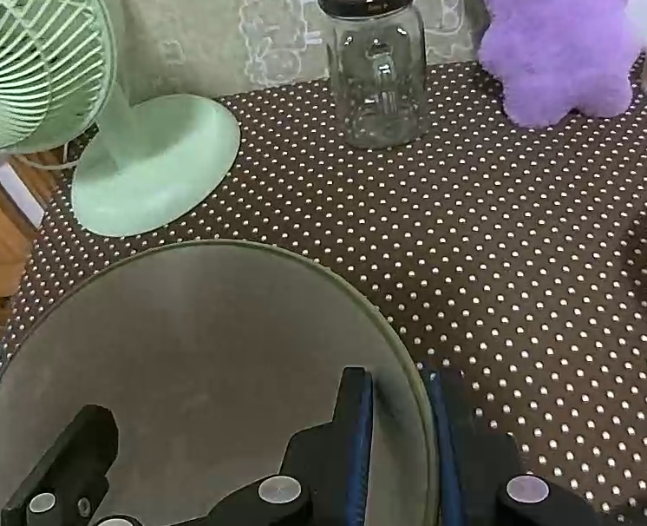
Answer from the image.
Question: Which is nearest the camera out of the surface at (117, 301) and the surface at (28, 267)?
Answer: surface at (117, 301)

Question: Which is nearest the camera out of the surface at (390, 36) and the surface at (581, 358)?
Answer: surface at (581, 358)

Question: Which is nearest the camera out of the surface at (277, 369) and the surface at (384, 52)?
Answer: surface at (277, 369)

Question: The surface at (353, 338): more than 200 millimeters from the lens or not? (yes/no)
Answer: no

Question: how far between the surface at (277, 369) and the surface at (28, 267)
Report lengths in millimetres. A rough figure will do. Digits only.
Answer: 389

Question: Distance from the surface at (117, 301) to the surface at (390, 36)? Report lengths in millimetres. A rough figure will do. Digits only.
Answer: 275

Question: Estimate the real-world distance between the surface at (384, 52) and the surface at (581, 358). Report lengths in millimetres. A rough figure will do. Digits only.
Answer: 238

